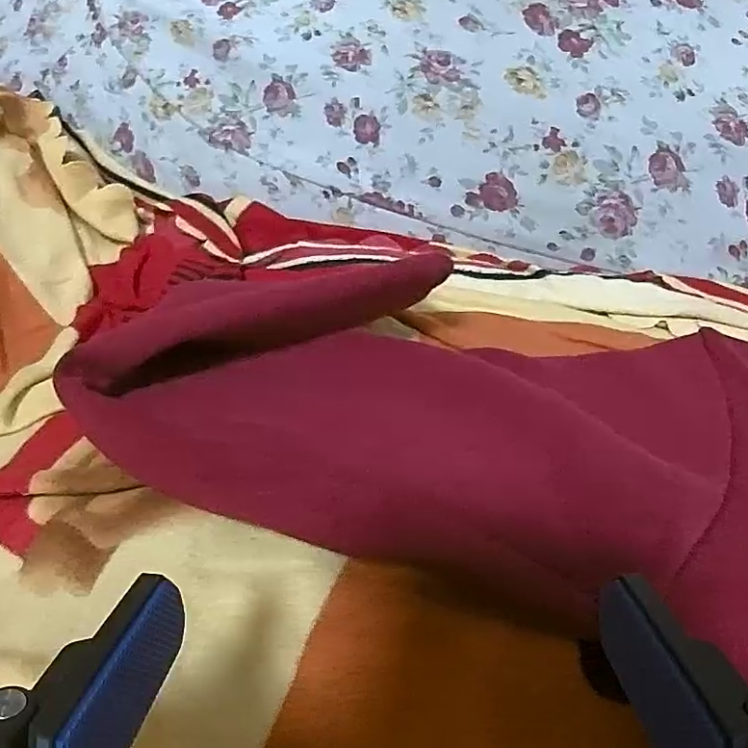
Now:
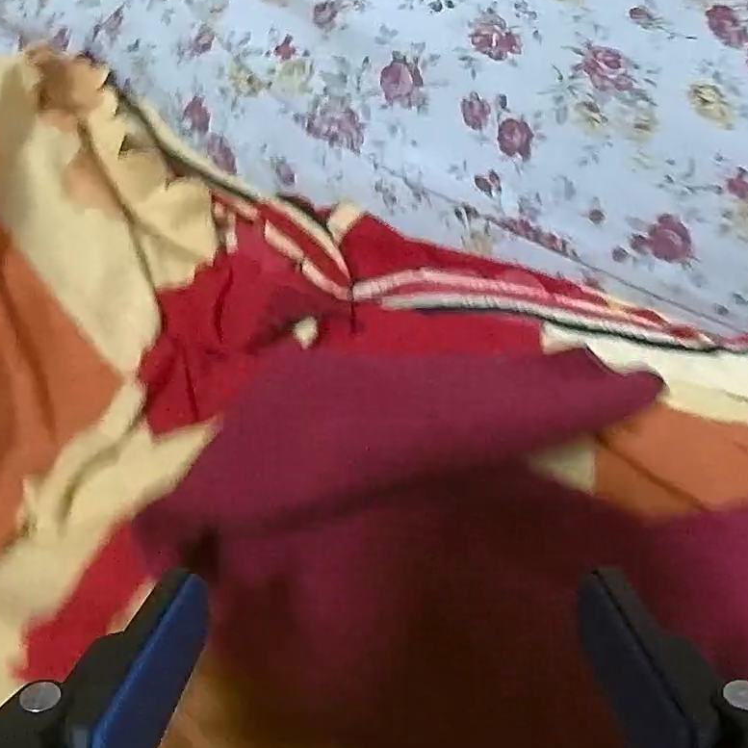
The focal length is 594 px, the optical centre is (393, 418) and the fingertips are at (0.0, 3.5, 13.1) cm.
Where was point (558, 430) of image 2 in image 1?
[361, 309]
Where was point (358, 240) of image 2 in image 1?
[249, 222]
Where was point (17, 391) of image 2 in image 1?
out of view
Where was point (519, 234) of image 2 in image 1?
[375, 205]
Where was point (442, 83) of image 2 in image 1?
[310, 94]
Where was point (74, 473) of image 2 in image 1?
[20, 388]
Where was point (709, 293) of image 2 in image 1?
[538, 233]
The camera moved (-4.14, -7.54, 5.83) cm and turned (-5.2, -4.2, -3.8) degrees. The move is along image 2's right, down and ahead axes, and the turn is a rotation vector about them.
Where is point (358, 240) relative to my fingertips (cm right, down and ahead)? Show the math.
Same point in image 1: (249, 222)
Lens distortion: too large to triangulate
Estimated depth: about 31.5 cm
Right of the camera: about -1.9 cm
Down from the camera: about -9.8 cm
Offset = (right, down, depth) - fingertips = (-1.9, -9.8, 31.5) - (0.0, 3.5, 13.1) = (-1.9, -13.3, 18.4) cm
Between the fingers? no
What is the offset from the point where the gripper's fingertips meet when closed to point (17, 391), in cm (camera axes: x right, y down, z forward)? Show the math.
Same point in image 1: out of view, so can't triangulate
Estimated depth: about 22.9 cm
Right of the camera: about -16.9 cm
Down from the camera: about -1.2 cm
Offset = (right, down, depth) - fingertips = (-16.9, -1.2, 22.9) - (0.0, 3.5, 13.1) = (-16.9, -4.7, 9.8) cm
Between the fingers? no
